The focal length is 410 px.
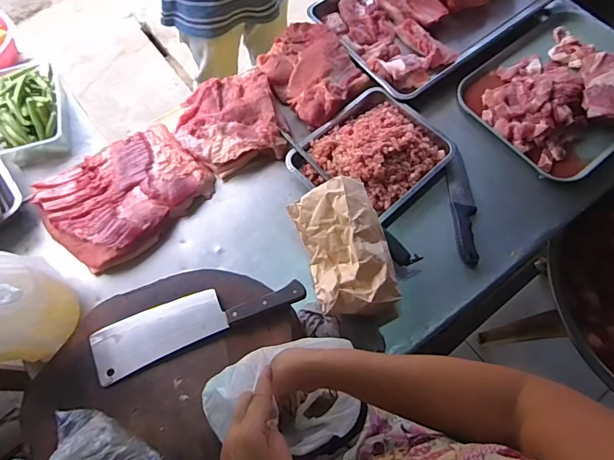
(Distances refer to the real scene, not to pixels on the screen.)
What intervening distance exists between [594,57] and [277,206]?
801 mm

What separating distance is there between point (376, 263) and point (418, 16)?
26.55 inches

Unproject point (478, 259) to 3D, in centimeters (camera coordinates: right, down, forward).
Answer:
(34.2, 5.9, 81.3)

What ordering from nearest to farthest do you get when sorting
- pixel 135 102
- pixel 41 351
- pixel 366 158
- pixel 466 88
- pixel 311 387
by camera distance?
pixel 311 387, pixel 41 351, pixel 366 158, pixel 466 88, pixel 135 102

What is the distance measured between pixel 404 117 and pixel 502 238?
1.114 ft

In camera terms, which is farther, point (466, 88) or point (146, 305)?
point (466, 88)

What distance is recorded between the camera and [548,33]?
3.378ft

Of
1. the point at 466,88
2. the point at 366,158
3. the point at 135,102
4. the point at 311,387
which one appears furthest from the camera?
the point at 135,102

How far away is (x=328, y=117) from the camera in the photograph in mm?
925

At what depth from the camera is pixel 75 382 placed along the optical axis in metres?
0.678

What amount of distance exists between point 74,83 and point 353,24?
1639 mm

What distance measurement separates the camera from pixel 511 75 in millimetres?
957

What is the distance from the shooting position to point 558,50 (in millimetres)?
989

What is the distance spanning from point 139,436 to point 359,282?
42.2 cm

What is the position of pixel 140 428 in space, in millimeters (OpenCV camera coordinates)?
(-257, 308, 646)

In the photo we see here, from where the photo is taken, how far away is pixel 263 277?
2.725 feet

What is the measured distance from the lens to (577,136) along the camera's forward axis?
2.933 ft

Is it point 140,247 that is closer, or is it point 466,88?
point 140,247

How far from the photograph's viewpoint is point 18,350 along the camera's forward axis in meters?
0.661

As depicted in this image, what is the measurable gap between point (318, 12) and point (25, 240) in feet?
2.844

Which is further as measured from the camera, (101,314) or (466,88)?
(466,88)

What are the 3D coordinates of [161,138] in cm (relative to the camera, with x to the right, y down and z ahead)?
(-32.4, -20.4, 93.1)

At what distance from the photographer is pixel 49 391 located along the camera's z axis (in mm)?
671
